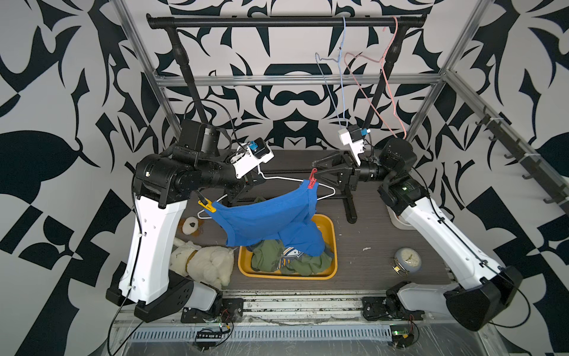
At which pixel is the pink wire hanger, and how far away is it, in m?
(382, 118), 1.153 m
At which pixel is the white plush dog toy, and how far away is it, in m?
(213, 266), 0.741 m
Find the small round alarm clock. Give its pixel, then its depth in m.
(410, 258), 0.827 m
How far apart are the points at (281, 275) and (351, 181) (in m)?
0.49
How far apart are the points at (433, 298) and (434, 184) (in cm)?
62.8
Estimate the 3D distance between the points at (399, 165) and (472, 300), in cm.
27.8
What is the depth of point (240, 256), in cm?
80.0
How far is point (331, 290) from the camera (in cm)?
80.6
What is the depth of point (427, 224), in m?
0.47
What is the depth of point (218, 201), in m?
0.57
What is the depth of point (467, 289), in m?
0.42
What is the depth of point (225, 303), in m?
0.77
